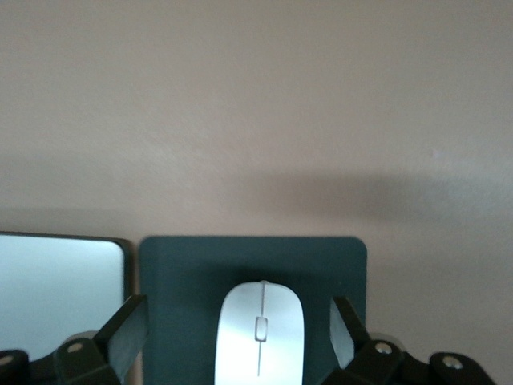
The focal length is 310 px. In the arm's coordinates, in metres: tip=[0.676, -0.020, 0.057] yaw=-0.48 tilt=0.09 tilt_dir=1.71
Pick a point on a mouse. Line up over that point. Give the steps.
Mouse: pixel (260, 328)
Spot straight below the gripper: (247, 287)
Gap right in the image ≈ 0.009 m
Gap up in the image ≈ -0.026 m
Image right, in the arm's axes = (cos(yaw), sin(yaw)) = (cos(-0.48), sin(-0.48)) = (0.887, -0.462)
Image up, in the arm's axes = (-sin(yaw), cos(yaw)) = (0.462, 0.887)
Move = gap right * image right + gap up * image up = 0.009 * (0.887, -0.462) + (-0.026) * (0.462, 0.887) = (-0.004, -0.027) m
New position = tip + move = (0.676, -0.020) + (-0.004, -0.027) = (0.672, -0.047) m
Distance to move = sqrt((-0.004)^2 + (-0.027)^2) = 0.027 m
Lined up to begin with (within 0.02 m)? 0.027 >= 0.02, so no
